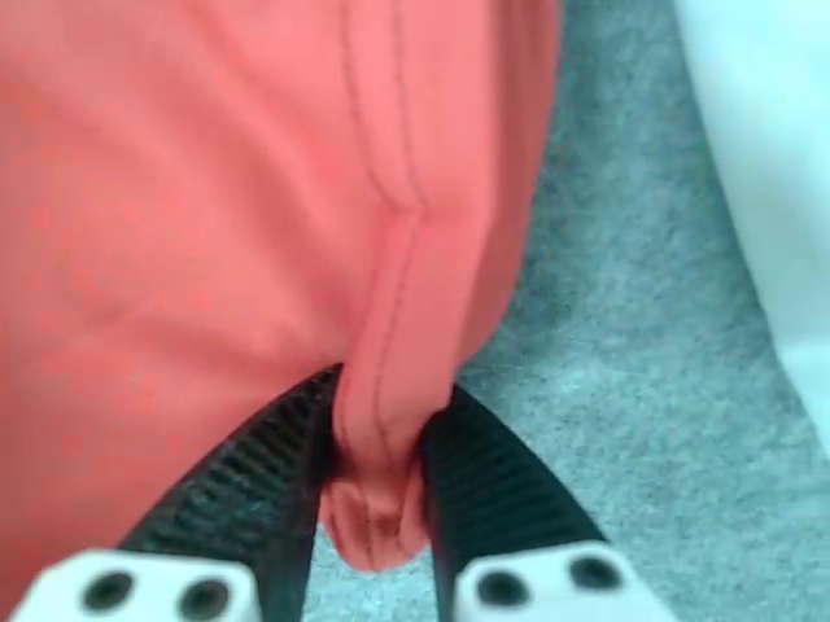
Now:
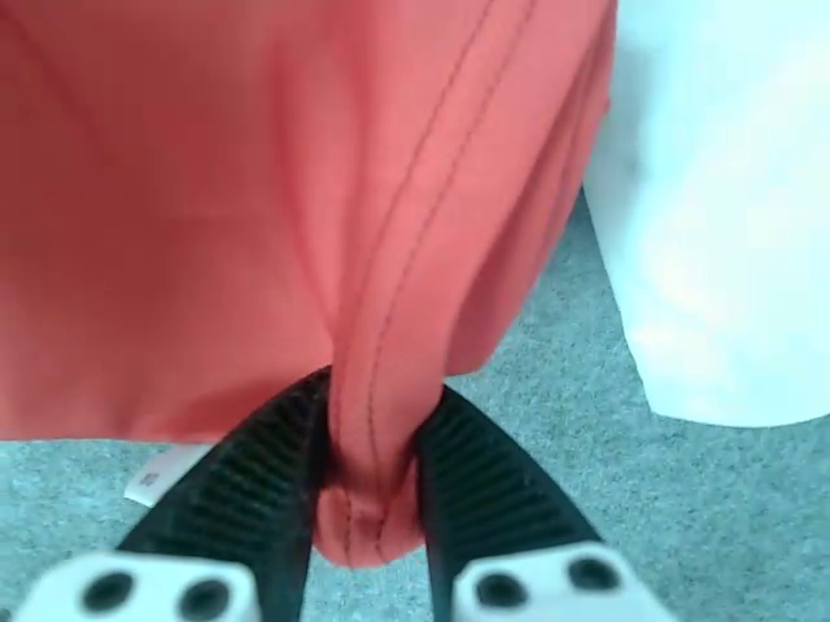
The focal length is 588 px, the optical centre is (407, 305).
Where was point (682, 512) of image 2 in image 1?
out of view
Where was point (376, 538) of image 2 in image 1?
moved
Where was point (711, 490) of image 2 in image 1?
out of view
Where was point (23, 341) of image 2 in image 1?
out of view
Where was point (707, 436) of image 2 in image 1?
out of view
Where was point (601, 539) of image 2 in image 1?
on the gripper
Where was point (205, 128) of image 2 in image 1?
out of view
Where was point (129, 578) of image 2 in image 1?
on the gripper
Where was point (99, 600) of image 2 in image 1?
on the gripper
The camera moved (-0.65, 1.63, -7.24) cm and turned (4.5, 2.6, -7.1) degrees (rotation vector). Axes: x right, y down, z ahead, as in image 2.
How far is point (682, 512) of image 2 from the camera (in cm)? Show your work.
Match in image 1: out of view, so can't triangulate
Depth by eye ~ 21.8 cm
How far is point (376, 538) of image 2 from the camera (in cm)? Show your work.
Match in image 1: it moved, so can't triangulate
Depth by eye ~ 12.8 cm
